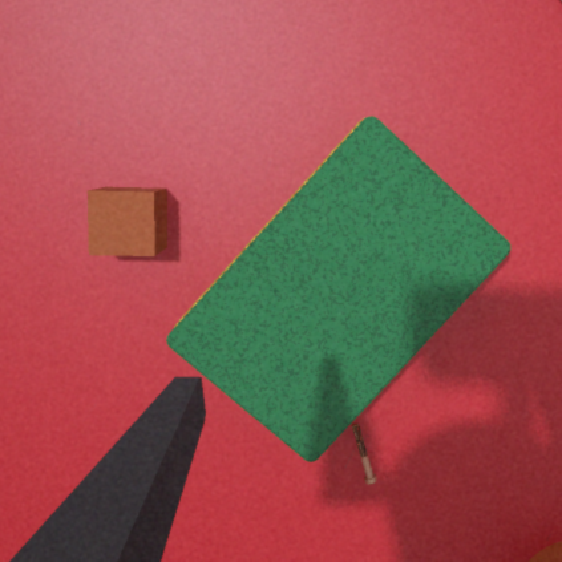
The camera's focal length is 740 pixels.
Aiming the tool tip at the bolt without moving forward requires 8mm left and 112mm down.
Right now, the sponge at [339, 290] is 116mm from the gripper tips.
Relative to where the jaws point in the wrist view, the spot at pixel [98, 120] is 7mm up.
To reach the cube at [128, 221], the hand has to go left.
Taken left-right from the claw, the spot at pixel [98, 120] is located 101mm left.
